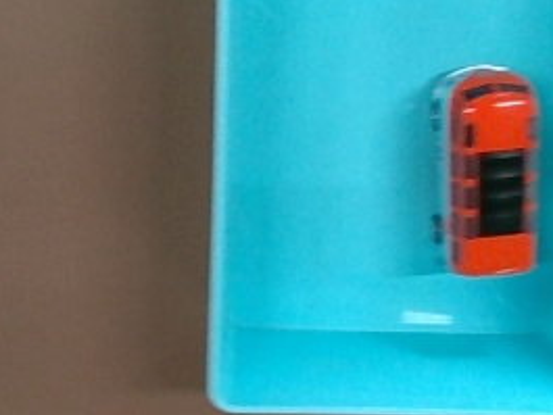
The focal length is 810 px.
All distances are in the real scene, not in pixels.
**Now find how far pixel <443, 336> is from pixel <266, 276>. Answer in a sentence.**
In the real scene, pixel <266, 276> and pixel <443, 336> are separated by 5 in, point to point.

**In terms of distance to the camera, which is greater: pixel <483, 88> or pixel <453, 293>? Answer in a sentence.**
Of pixel <483, 88> and pixel <453, 293>, the more distant from the viewpoint is pixel <453, 293>.

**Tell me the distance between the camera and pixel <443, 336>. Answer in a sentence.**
The depth of pixel <443, 336> is 22 in.

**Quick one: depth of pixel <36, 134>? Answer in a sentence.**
The z-distance from the camera to pixel <36, 134> is 20 in.

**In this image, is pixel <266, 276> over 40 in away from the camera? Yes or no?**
no

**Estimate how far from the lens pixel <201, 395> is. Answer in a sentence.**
The camera's distance to pixel <201, 395> comes out to 22 in.

